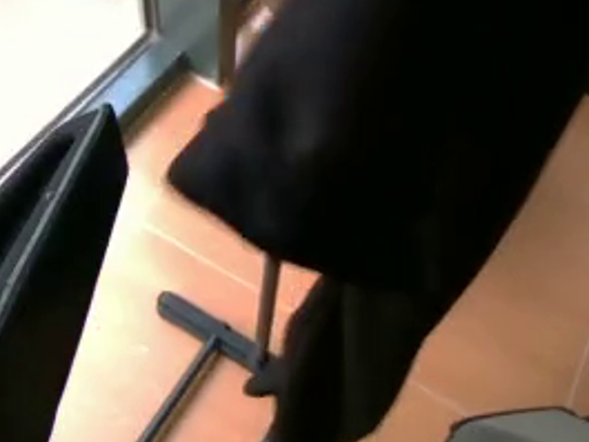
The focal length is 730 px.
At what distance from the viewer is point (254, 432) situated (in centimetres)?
117.9

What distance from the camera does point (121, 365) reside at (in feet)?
3.997

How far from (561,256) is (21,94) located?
107.4 cm

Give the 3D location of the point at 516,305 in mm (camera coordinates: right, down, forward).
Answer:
(422, 159, 1353)

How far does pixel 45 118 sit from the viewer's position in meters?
1.391

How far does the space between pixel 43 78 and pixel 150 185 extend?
276mm

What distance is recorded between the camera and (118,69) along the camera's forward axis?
147.1cm

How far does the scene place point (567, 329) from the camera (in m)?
1.337

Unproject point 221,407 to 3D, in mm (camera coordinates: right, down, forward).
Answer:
(-117, 298, 1196)

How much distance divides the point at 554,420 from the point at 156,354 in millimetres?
640

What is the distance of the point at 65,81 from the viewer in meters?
1.384

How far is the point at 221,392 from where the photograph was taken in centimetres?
120.8

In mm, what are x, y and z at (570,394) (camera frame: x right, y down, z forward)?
(492, 308, 1274)

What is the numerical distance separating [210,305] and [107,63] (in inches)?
21.82

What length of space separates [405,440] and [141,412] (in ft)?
1.421

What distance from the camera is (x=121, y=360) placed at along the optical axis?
122.0cm

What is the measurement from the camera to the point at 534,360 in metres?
1.301
